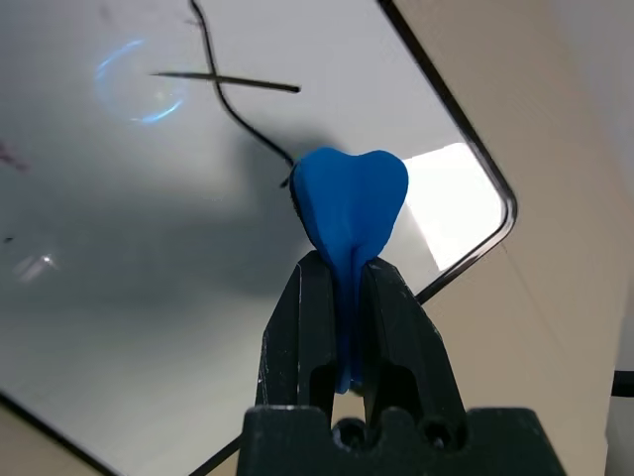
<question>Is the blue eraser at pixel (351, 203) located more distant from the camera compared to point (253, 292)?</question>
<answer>No.</answer>
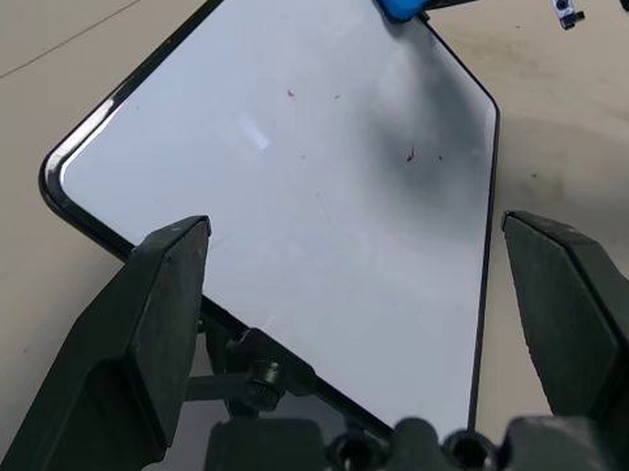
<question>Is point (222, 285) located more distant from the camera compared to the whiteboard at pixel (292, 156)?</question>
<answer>No.</answer>
